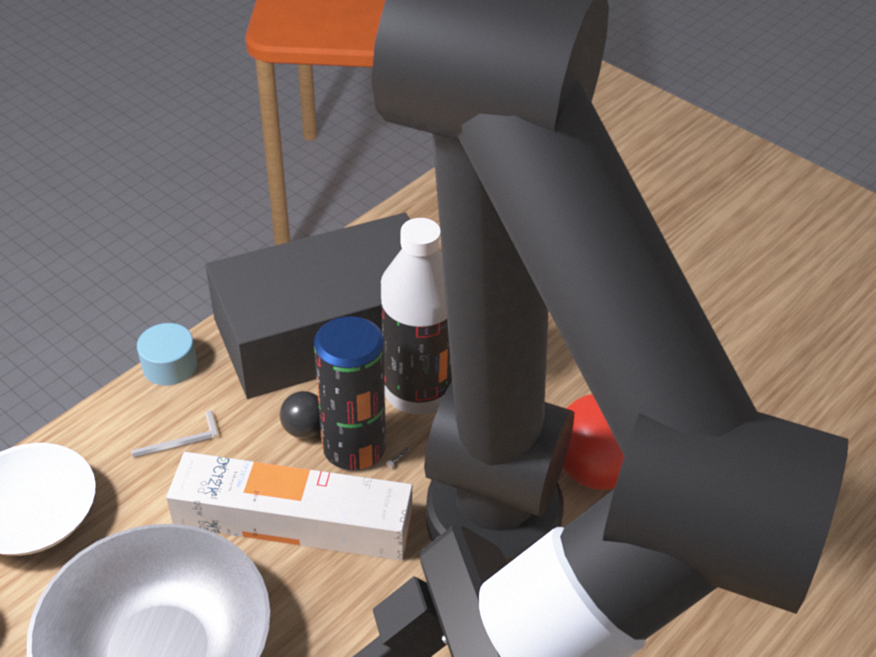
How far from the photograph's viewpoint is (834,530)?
950 millimetres

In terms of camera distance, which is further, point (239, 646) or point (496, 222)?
point (239, 646)

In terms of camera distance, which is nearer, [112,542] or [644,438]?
[644,438]

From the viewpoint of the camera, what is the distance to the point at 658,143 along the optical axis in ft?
4.27

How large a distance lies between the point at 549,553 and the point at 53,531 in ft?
1.72

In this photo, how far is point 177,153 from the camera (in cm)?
236.1

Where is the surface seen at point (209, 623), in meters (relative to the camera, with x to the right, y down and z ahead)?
(-0.168, 0.217, 0.876)

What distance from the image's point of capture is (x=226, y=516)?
3.008 ft

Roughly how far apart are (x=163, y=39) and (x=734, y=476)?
2.38m

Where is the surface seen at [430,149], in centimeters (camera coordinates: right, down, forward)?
(-1.5, -35.9, 238.7)

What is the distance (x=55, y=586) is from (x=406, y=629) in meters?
0.36

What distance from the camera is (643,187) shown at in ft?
4.09

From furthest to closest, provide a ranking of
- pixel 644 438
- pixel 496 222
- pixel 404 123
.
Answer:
pixel 496 222, pixel 404 123, pixel 644 438

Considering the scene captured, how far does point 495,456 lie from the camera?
0.83m

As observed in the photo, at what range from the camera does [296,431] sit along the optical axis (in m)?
0.98

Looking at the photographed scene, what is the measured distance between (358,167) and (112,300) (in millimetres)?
560

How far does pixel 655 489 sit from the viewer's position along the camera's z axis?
507 millimetres

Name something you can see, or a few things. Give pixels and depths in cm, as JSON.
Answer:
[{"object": "ball", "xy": [301, 415], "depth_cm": 97.7}, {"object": "cylinder", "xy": [167, 354], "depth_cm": 102.7}]
